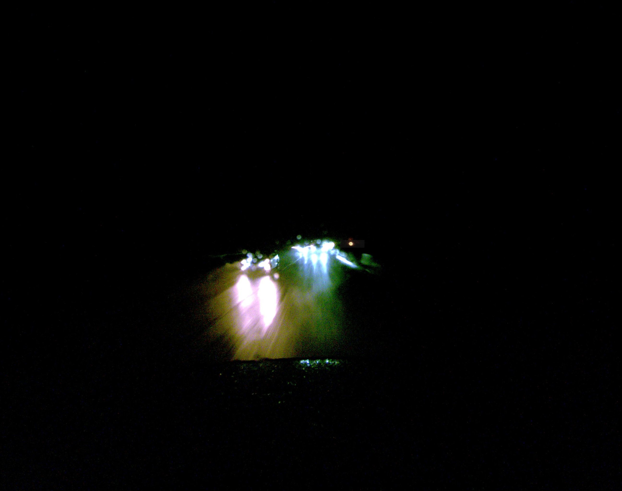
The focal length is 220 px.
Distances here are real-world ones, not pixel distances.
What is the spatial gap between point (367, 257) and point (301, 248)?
38.3 metres

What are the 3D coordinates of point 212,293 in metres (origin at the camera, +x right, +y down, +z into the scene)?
(-3.80, 1.71, 8.28)

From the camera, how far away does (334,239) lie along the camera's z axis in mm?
4282

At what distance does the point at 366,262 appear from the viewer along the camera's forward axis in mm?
13056

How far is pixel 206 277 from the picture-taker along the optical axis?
1284 centimetres

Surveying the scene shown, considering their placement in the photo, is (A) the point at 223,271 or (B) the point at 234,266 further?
(B) the point at 234,266

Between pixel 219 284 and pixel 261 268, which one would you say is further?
pixel 261 268

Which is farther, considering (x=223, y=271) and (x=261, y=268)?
(x=223, y=271)

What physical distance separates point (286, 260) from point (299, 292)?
17348mm

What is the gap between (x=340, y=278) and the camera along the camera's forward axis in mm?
10536

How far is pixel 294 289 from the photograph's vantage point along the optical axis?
8.38 metres

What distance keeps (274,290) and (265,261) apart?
14.8 ft

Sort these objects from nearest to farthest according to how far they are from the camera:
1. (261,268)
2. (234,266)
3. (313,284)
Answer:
1. (313,284)
2. (261,268)
3. (234,266)

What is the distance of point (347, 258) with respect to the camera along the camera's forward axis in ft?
69.0

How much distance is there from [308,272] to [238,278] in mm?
4026

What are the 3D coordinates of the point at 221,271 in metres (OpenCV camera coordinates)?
(-6.33, 1.66, 15.27)

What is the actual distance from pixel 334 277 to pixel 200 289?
6.21m

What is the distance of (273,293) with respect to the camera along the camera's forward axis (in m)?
7.70

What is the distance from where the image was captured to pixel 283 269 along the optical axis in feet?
50.4

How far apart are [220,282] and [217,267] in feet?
29.1

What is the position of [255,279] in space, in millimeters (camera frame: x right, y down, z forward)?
(-3046, 1708, 11733)

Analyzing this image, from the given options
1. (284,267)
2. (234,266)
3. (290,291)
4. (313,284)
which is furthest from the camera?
(234,266)

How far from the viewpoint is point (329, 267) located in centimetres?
1568
